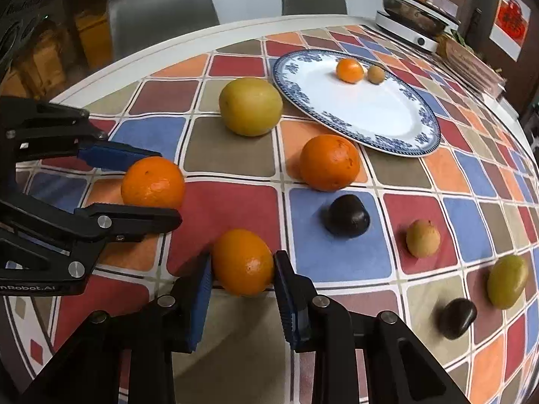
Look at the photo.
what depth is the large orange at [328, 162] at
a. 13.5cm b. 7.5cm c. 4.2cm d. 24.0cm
a
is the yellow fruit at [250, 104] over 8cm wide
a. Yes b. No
b
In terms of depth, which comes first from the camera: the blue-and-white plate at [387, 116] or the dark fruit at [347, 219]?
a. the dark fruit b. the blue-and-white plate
a
